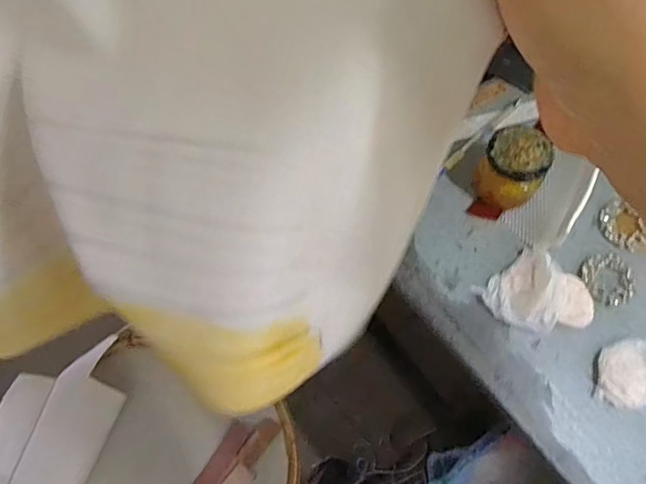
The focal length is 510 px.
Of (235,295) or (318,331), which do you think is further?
(318,331)

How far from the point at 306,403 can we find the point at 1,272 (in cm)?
80.2

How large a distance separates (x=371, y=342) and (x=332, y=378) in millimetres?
114

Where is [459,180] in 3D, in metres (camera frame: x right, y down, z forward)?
(0.142, -0.064, 0.516)

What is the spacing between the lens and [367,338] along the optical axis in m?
1.126

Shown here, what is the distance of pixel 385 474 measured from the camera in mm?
1054

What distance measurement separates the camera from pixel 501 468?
592mm

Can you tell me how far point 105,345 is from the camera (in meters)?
0.662

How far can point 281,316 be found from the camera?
0.232m

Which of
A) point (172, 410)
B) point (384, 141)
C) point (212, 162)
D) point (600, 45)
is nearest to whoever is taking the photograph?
point (600, 45)

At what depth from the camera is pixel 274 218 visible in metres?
0.189

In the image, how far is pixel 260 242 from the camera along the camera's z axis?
195mm

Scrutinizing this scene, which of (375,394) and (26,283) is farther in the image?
(375,394)

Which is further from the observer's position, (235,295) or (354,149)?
(235,295)

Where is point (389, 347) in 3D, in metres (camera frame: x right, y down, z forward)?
(0.149, 0.232, 1.126)

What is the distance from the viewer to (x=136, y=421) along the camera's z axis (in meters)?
0.652

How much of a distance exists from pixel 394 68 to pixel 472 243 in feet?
1.165

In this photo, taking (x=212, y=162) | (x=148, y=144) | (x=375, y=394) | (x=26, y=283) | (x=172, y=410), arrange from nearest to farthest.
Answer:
(x=212, y=162), (x=148, y=144), (x=26, y=283), (x=172, y=410), (x=375, y=394)

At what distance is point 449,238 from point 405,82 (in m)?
0.344

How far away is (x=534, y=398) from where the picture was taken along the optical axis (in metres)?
0.433

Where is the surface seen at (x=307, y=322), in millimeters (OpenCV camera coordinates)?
(-7, 38, 247)

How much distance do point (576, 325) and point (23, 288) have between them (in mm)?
462

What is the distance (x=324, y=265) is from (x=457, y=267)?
29.6cm
